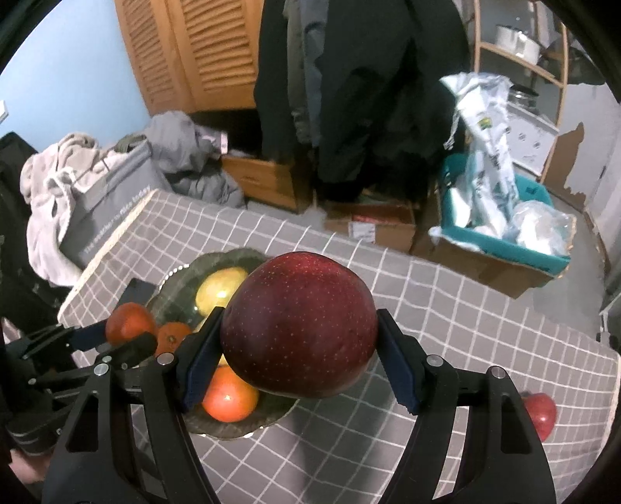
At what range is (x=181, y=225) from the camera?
421 millimetres

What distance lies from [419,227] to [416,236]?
26 millimetres

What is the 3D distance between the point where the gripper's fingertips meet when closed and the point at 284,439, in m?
0.18

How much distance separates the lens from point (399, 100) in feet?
1.42

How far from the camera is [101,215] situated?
0.40 meters

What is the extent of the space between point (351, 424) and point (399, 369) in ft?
0.58

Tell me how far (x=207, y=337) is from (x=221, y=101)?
79.5cm

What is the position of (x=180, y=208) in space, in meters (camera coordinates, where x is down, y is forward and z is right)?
(-0.086, 0.437, -0.243)

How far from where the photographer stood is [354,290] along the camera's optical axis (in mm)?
90

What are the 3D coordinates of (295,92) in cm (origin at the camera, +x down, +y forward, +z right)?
(-34.6, 44.2, -1.2)

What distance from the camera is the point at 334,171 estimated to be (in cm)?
50.4

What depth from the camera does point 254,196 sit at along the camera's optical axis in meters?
0.94

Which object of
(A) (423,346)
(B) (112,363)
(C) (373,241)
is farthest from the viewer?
(C) (373,241)

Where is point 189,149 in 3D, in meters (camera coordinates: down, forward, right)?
(-0.328, 0.669, -0.359)

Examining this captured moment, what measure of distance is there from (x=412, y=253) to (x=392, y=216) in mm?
132

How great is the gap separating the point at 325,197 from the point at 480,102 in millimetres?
575

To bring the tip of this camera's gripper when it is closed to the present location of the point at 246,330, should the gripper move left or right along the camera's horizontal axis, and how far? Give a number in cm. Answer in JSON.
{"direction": "left", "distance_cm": 2.0}

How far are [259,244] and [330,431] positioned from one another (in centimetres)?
27.4

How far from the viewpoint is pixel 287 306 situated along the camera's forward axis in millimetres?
79

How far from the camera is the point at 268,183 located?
83.9 centimetres

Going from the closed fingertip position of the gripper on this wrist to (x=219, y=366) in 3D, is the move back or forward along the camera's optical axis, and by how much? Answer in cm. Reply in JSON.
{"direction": "forward", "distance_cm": 9.8}

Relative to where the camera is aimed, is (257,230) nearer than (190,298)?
No

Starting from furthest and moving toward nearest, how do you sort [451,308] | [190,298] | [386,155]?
[386,155] → [190,298] → [451,308]

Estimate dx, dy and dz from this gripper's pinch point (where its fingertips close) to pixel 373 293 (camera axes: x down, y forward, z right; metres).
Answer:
(0.018, 0.161, 0.091)

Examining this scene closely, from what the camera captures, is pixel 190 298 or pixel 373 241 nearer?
pixel 190 298

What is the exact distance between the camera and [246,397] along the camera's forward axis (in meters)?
0.20

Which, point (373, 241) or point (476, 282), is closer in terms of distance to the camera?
point (476, 282)
